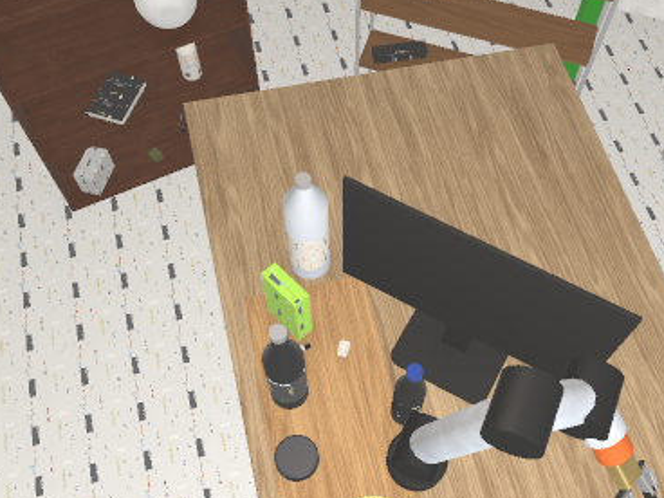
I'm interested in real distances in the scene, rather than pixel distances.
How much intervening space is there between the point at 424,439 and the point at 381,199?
1.348 feet

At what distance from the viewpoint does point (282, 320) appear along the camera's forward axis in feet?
5.050

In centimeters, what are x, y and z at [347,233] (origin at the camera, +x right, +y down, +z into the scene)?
(2.8, -2.8, 134.7)

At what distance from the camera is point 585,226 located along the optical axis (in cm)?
167.6

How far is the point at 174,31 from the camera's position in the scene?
236.2cm

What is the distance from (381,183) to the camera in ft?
5.716

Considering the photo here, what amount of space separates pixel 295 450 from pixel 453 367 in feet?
1.208

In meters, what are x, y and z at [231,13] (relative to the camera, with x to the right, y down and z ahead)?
(-0.310, -0.735, 2.400)

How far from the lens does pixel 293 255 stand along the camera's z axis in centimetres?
155.2

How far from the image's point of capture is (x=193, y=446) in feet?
7.442

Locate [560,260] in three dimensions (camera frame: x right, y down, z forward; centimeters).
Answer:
(51.7, 2.5, 163.1)

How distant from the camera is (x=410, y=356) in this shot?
151.0cm

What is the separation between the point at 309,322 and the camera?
151.2 centimetres

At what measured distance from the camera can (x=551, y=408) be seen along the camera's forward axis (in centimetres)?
95.3

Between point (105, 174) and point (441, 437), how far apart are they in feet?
6.374
